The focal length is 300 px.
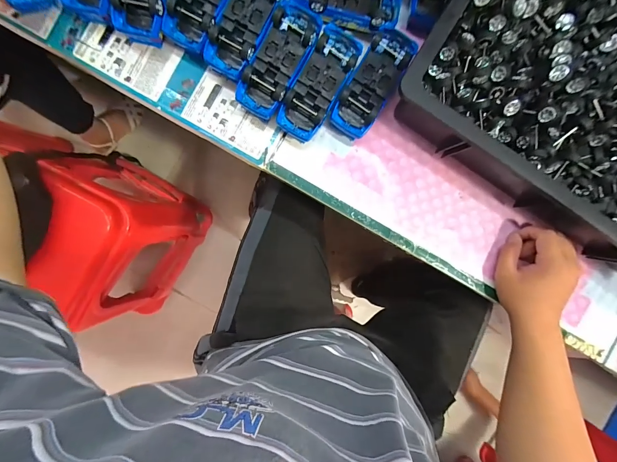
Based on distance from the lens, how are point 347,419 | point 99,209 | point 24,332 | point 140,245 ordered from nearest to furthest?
point 24,332 < point 347,419 < point 99,209 < point 140,245

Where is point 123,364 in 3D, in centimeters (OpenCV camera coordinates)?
(-60.1, 43.7, 97.6)

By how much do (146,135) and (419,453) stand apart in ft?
3.945

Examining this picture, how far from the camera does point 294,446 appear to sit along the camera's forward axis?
0.744 ft

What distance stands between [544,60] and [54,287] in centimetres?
77.8

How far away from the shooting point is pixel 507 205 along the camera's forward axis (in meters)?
0.414

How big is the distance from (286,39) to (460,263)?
0.364 meters

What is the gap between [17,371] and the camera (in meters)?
0.209

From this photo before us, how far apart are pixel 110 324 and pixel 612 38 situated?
4.123 feet

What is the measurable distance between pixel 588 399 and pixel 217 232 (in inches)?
68.87

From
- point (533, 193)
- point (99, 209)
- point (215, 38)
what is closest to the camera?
point (215, 38)

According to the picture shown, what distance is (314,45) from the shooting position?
356 millimetres

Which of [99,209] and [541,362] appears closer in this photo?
[541,362]

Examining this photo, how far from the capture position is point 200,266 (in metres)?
1.101

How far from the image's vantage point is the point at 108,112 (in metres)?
1.035

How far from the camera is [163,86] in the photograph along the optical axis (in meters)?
0.380

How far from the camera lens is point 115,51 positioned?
372 mm

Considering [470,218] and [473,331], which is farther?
[473,331]

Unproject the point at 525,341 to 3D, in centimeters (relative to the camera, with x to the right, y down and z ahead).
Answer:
(26.8, 13.6, 37.1)

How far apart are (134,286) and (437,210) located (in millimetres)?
1064

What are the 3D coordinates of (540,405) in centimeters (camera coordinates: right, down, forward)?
(26.8, 20.2, 34.6)

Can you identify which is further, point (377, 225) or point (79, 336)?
point (79, 336)

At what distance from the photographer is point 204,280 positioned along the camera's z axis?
3.650 feet
